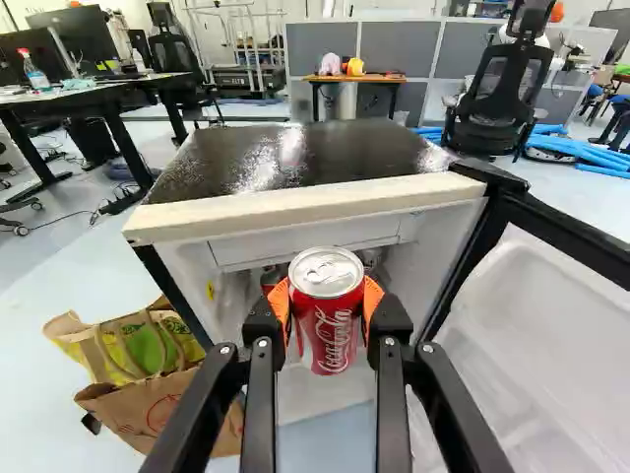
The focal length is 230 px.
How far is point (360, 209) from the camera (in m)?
0.28
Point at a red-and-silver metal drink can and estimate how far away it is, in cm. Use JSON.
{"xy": [325, 273], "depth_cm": 17.4}
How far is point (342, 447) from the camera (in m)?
0.72
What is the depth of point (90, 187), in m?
2.09
